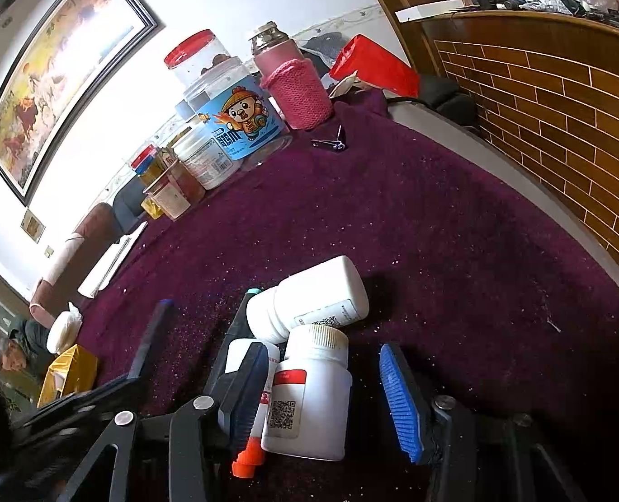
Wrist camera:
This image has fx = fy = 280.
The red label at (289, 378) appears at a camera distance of 0.100m.
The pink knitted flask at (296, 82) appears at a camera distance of 0.344m.
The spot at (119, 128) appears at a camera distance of 1.390m.
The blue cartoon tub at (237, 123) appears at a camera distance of 0.345m.
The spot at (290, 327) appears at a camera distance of 0.134m.
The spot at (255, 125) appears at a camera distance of 0.354m.
